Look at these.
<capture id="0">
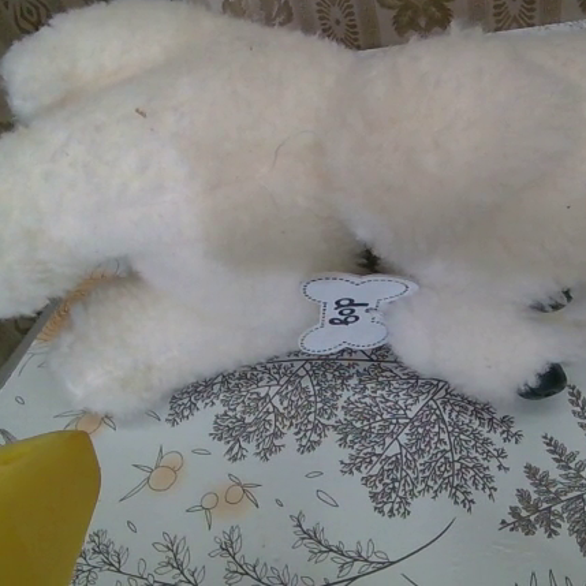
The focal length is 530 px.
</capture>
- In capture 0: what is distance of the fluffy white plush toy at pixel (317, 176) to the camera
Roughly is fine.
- ~6 inches.
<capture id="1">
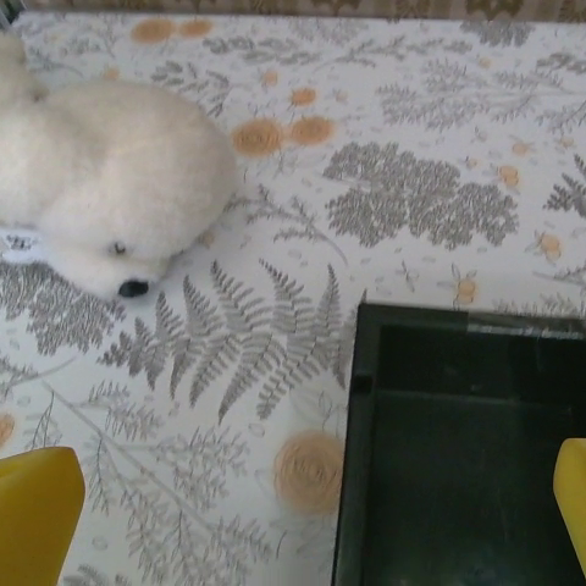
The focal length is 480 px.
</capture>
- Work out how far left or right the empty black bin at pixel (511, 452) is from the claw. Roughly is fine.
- 4 inches to the right.
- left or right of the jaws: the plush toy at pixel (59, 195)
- Left.
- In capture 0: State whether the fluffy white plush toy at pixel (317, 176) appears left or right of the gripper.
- Left.
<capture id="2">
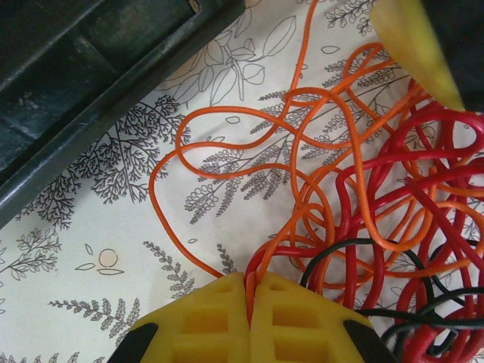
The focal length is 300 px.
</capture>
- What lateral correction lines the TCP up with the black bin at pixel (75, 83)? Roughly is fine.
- 2 inches to the left.
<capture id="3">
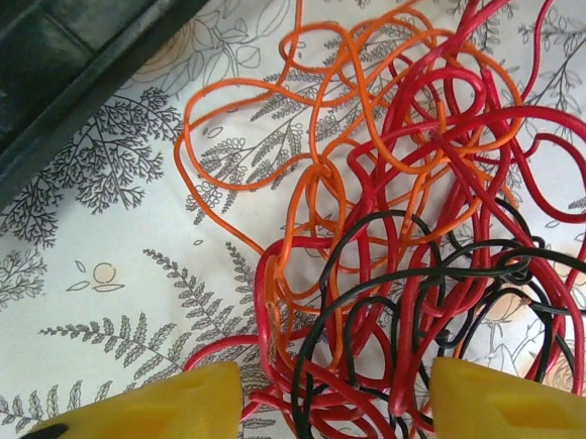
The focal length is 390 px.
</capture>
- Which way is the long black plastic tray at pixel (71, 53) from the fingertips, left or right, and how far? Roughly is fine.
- 3 inches to the left.
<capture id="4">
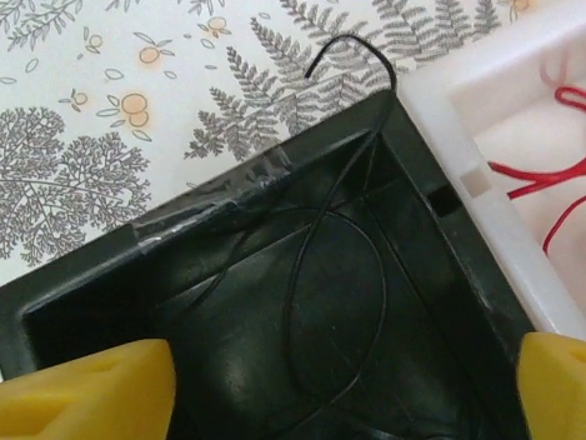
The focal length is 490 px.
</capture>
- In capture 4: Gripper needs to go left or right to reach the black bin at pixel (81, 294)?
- Left.
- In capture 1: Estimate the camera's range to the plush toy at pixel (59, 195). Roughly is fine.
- ~8 inches.
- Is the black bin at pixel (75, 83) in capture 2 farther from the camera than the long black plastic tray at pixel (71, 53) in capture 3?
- No.
